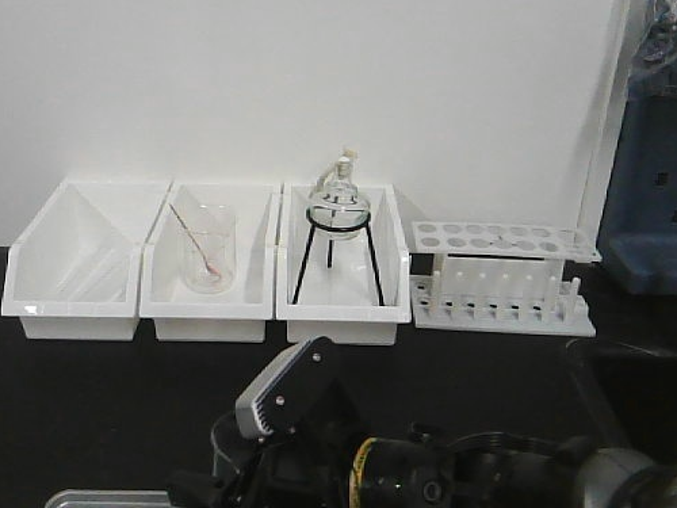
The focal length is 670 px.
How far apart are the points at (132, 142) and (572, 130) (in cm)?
60.7
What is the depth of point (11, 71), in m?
0.90
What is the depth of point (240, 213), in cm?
95.8
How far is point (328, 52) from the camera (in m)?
0.87
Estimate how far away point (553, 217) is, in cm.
96.5
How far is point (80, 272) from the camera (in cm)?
94.0
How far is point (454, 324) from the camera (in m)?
0.83
